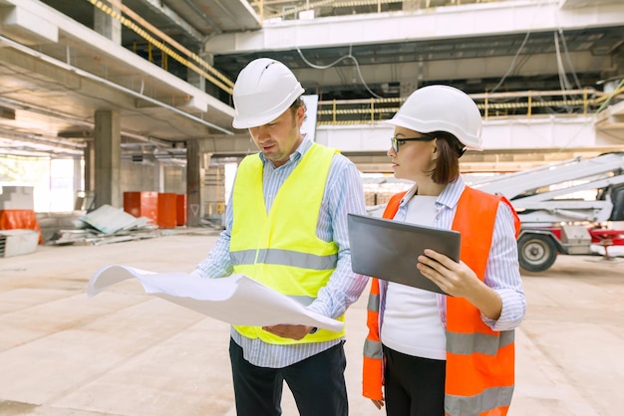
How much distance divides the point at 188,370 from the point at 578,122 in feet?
52.0

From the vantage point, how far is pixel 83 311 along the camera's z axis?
514cm

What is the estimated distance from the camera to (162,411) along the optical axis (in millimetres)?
2768

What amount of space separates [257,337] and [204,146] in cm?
2095

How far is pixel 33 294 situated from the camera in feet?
19.8

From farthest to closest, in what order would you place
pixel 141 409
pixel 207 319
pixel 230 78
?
pixel 230 78, pixel 207 319, pixel 141 409

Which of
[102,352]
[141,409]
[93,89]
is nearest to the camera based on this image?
[141,409]

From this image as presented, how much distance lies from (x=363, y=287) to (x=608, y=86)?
59.1 ft

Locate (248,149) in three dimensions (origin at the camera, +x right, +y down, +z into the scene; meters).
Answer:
(-3.07, -2.83, 20.52)

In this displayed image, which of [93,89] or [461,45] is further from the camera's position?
[461,45]

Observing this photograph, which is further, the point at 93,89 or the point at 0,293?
the point at 93,89

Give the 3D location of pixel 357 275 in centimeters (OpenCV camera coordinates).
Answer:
(16, 23, 146)

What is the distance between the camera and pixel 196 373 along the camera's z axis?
3385 millimetres

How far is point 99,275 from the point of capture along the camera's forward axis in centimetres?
123

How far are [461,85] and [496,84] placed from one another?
1.73m

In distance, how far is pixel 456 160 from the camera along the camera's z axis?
1.44 m

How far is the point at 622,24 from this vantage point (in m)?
14.2

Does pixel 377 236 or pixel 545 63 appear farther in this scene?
pixel 545 63

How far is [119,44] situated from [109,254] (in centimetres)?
605

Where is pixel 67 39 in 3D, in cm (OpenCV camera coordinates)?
(-580, -400, 1002)

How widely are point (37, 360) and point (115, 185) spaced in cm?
1367

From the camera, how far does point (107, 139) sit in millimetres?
15961

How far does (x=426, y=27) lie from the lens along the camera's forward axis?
1560cm
